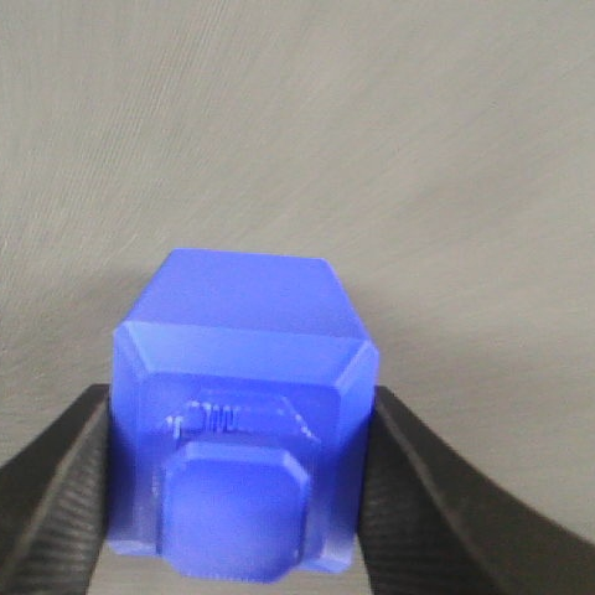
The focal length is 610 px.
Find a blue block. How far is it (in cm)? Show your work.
Location: (247, 356)
Opposite edges: (112, 406), (366, 426)
Span in the image = √((366 - 112)² + (426 - 406)²) = 255 px
Real span ≈ 4.5 cm
Depth = focal length · real span / span in the image = 610 · 4.5 / 255 = 10.8 cm
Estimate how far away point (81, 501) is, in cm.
9.1
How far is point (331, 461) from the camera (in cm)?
10.8
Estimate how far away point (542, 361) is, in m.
0.245
